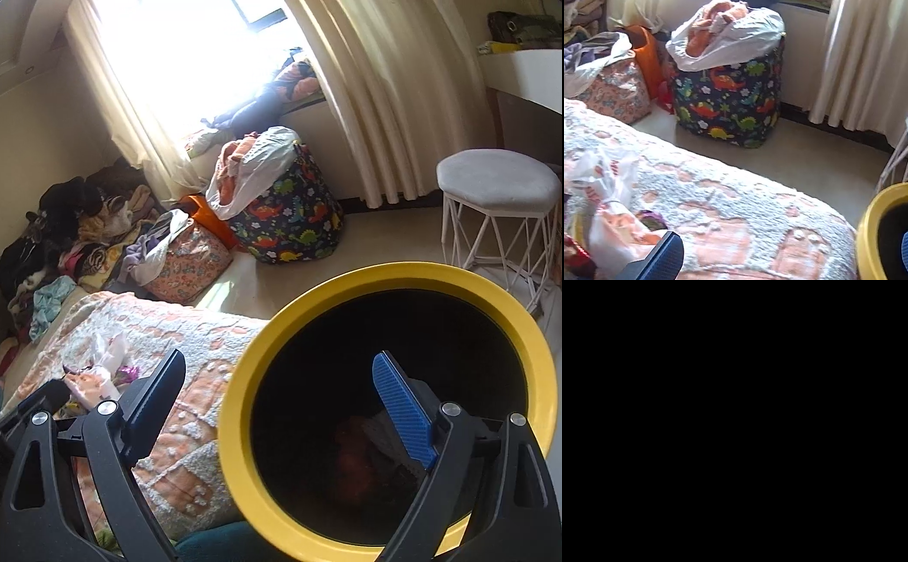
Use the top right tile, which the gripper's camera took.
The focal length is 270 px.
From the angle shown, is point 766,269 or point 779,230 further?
point 779,230

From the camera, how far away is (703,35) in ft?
3.417

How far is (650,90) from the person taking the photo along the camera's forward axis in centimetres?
151.7

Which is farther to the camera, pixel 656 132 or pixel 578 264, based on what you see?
pixel 656 132

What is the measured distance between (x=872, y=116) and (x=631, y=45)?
1332mm

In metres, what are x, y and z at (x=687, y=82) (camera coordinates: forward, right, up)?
(1.141, -0.217, 0.246)

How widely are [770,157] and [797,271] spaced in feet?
3.283

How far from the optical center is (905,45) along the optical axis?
1.002 meters

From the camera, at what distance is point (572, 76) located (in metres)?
1.013

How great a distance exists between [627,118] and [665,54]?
471 mm

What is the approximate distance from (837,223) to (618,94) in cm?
121.4

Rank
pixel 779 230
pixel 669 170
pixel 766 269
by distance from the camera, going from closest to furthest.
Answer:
pixel 766 269
pixel 779 230
pixel 669 170

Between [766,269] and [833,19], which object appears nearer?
[766,269]

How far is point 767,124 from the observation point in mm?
1257

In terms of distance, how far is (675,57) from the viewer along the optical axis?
3.433ft

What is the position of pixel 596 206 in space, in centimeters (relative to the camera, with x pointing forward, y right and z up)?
(21.5, -12.9, -5.5)

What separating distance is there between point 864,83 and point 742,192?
3.445 feet

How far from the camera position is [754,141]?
1.249 m

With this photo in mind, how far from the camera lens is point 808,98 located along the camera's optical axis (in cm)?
137.1

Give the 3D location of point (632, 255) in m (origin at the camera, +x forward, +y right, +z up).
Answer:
(0.156, -0.071, -0.072)

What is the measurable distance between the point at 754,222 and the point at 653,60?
1417mm

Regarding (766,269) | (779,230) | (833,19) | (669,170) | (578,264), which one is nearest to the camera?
(578,264)

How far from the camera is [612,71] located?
1.179 meters
